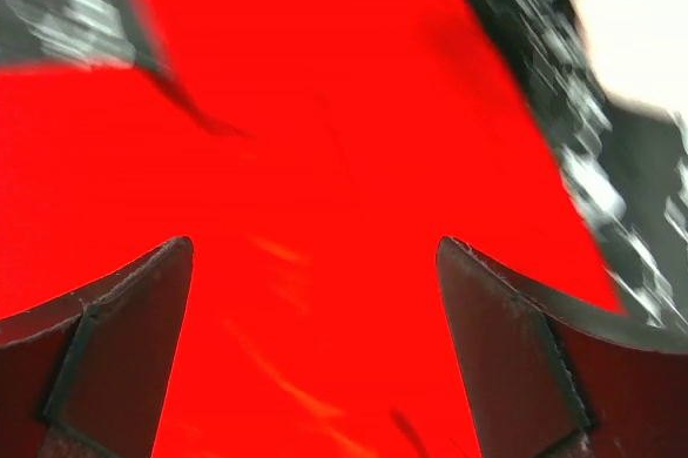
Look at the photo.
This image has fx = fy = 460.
Projected onto the approach axis, the distance from the fingertips to the red cloth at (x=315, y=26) comes to 188 mm.
